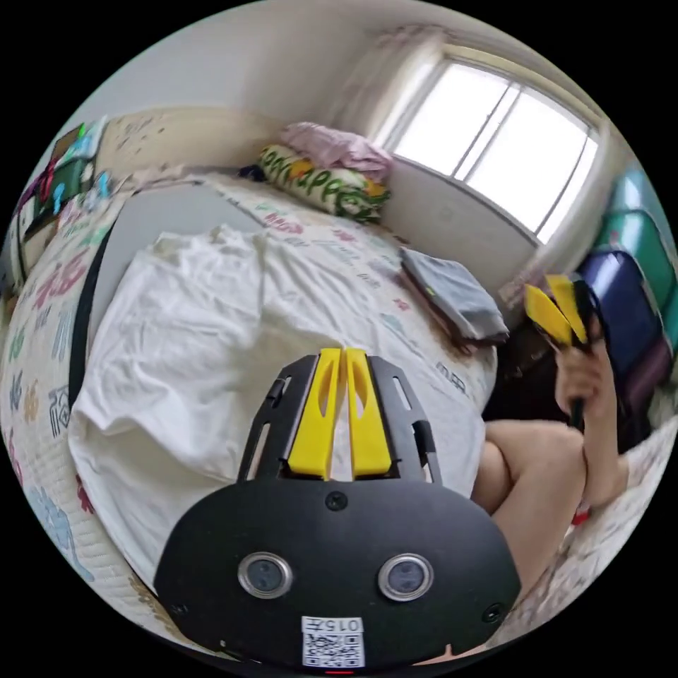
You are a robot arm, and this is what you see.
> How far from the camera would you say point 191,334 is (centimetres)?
24.6 centimetres
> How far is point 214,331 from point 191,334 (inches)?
1.5 inches
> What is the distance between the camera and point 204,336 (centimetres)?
25.4 centimetres
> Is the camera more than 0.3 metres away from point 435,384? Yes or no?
yes
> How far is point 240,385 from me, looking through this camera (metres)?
0.244 metres
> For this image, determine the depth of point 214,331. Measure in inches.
10.5 inches
